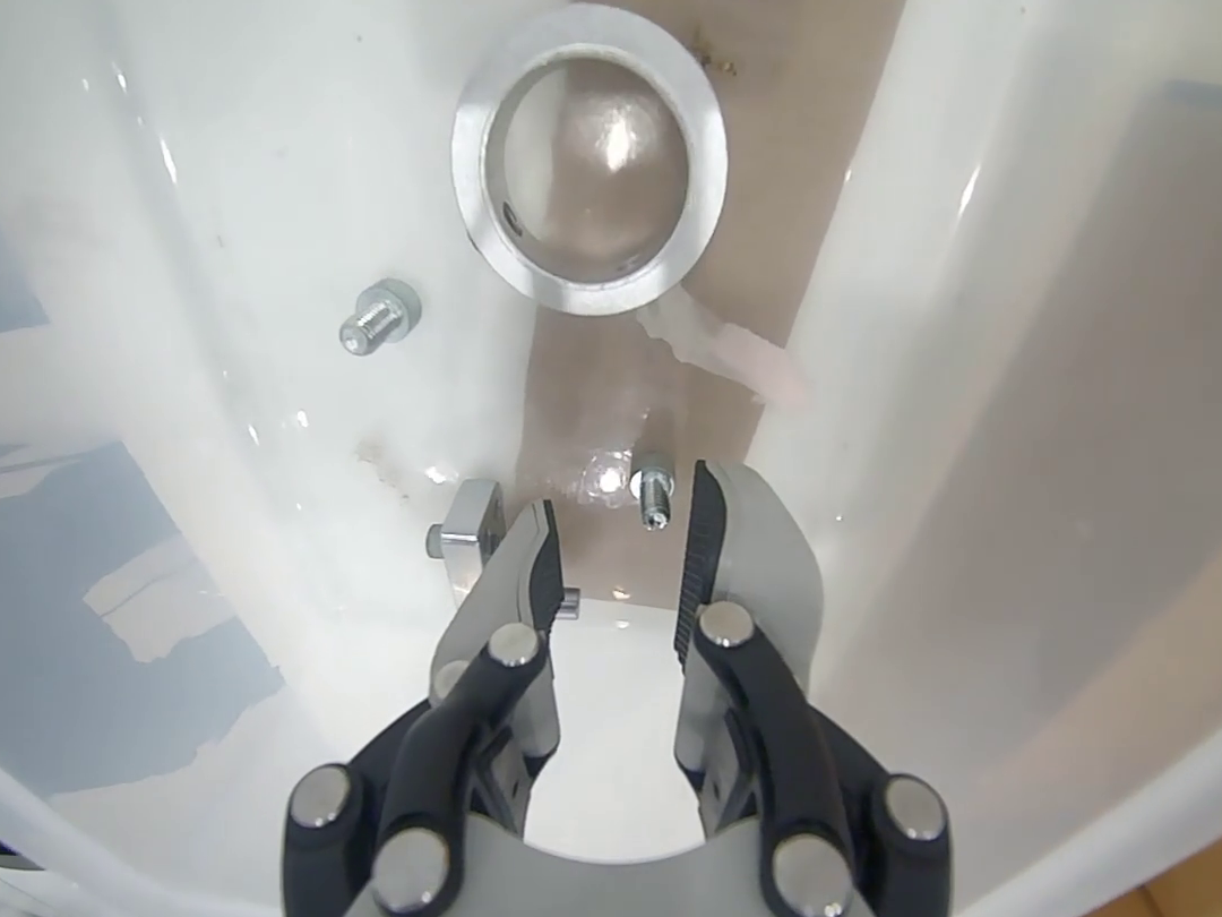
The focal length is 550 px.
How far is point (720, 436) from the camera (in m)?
0.146
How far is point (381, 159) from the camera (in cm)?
10.6
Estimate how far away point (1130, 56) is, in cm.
9.0
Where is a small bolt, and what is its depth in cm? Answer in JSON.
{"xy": [388, 307], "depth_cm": 12.0}
